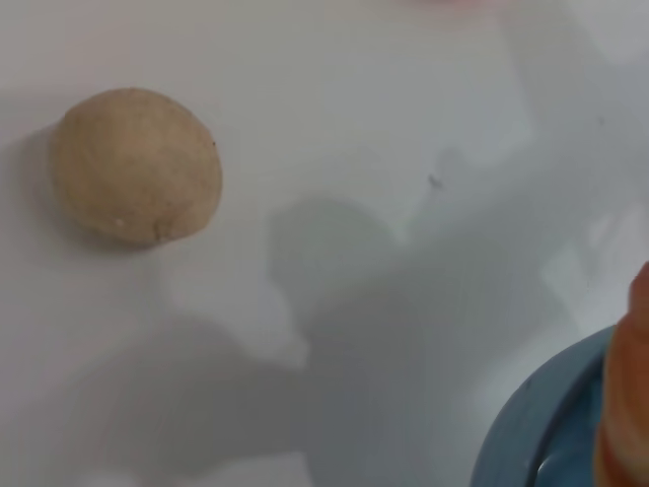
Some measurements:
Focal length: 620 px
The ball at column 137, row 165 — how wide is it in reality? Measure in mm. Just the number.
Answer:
59
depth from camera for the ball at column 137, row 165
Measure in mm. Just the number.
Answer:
215
